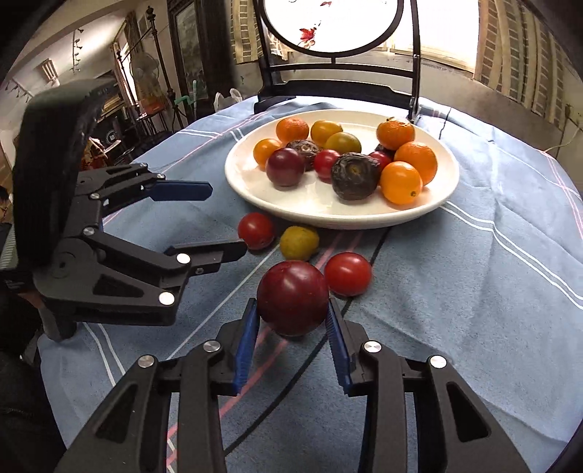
Prompt: If the wide white ceramic plate @ (446,189) were shoved to the right across the picture, would it head toward the edge or the middle?
Response: the edge

Prompt: Suppose the image is mirrored across its vertical midline. Is the wide white ceramic plate @ (446,189) then left or right of centre?
Response: left

